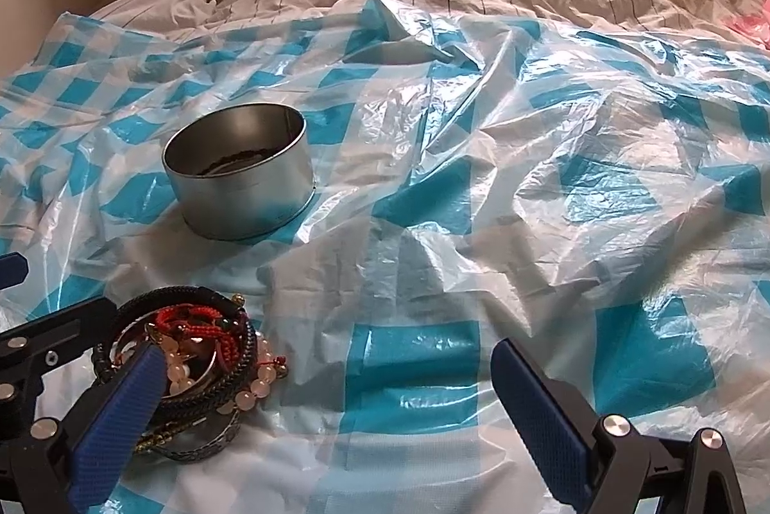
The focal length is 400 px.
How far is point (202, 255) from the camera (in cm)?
23.8
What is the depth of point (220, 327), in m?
0.16
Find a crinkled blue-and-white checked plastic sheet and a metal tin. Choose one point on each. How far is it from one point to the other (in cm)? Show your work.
Crinkled blue-and-white checked plastic sheet: at (626, 205), depth ≈ 16.7 cm
Metal tin: at (259, 188), depth ≈ 22.5 cm
Offset in the image plane ≈ 20.0 cm
Depth offset = 22.5 - 16.7 = 5.8 cm
Distance = √(offset in the image plane² + depth offset²) = √(20.0² + 5.8²) = 20.8 cm
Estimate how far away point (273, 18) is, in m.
0.61
